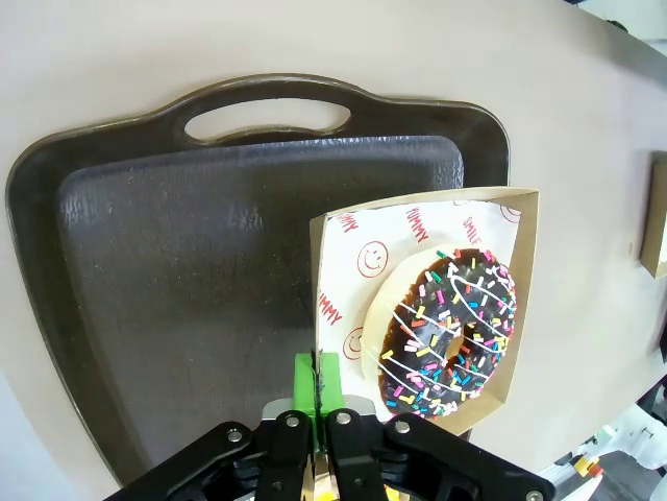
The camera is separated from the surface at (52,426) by 21 cm.
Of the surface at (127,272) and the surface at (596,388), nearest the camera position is the surface at (127,272).
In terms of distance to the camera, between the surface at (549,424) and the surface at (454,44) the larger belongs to the surface at (549,424).
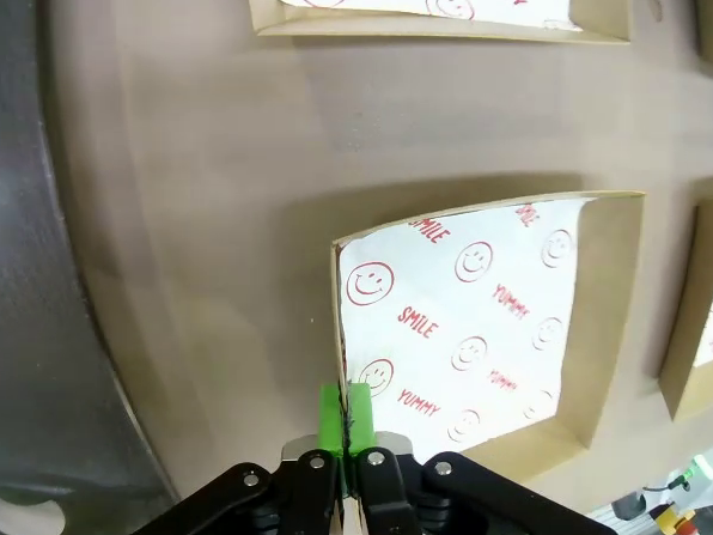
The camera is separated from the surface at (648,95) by 16 cm.
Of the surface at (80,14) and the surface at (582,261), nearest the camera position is the surface at (80,14).
